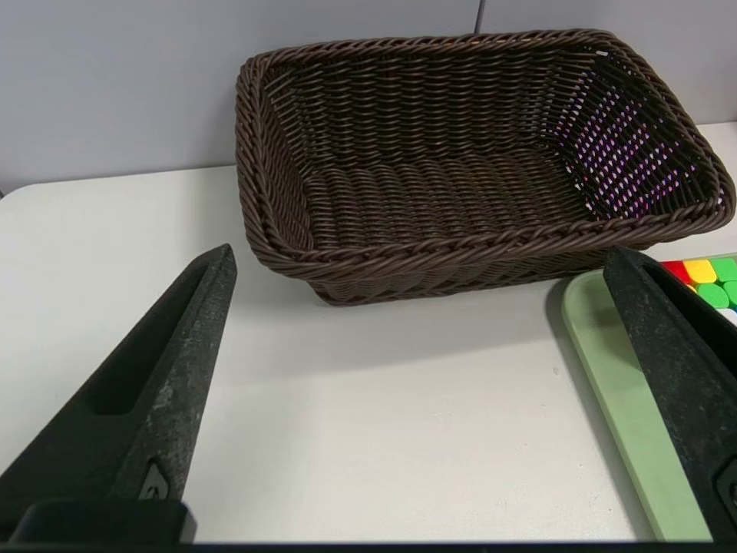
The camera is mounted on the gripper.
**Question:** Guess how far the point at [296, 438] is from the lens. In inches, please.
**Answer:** 12.2 inches

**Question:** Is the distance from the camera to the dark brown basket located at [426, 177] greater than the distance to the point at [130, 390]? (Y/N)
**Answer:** Y

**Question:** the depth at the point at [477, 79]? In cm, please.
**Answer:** 39.0 centimeters

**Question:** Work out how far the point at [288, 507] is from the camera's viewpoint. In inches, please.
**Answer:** 11.3 inches

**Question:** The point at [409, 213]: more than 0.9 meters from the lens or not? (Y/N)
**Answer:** N

